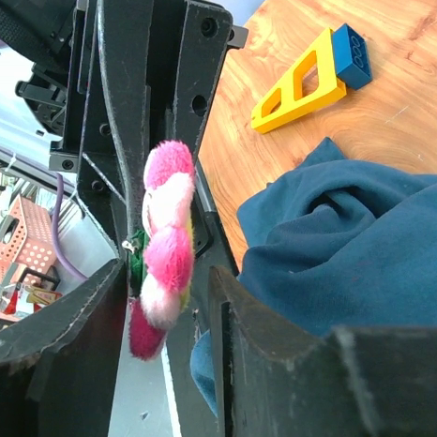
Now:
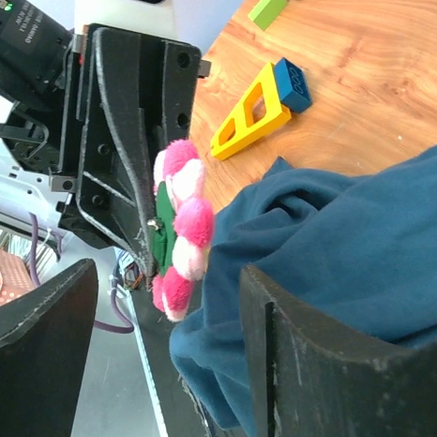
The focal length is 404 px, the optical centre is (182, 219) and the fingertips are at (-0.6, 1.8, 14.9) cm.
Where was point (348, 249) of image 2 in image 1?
[407, 269]
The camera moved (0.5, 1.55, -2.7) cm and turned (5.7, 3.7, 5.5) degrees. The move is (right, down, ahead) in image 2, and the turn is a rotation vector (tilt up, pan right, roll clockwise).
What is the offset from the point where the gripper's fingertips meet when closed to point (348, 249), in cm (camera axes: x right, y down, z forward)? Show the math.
In image 1: (407, 269)
Lens distortion: small
With the camera's turn undone = (407, 269) rotated by (-5.7, -3.7, -5.5) degrees = (382, 288)
Disparity in y = 288 − 249 = 39 px
Pixels from centre = 288 − 219 = 69 px
Depth = (focal length × move down − pixels from centre × move ahead) ÷ disparity = (404 × 1.55 − 69 × (-2.7)) ÷ 39 = (626.2 − (-186.3)) ÷ 39 = 812.5 ÷ 39 = 20.8 cm
Right of the camera = (x − centre x) × depth ÷ focal length = (348 − 182) × 20.8 ÷ 404 = 8.5 cm
Down from the camera = (y − centre y) × depth ÷ focal length = (249 − 219) × 20.8 ÷ 404 = 1.5 cm
Offset = (right, down, depth) − fingertips = (8.5, 1.5, 20.8) − (-0.6, 1.8, 14.9) = (9.1, -0.3, 5.9) cm
Between the fingers? no
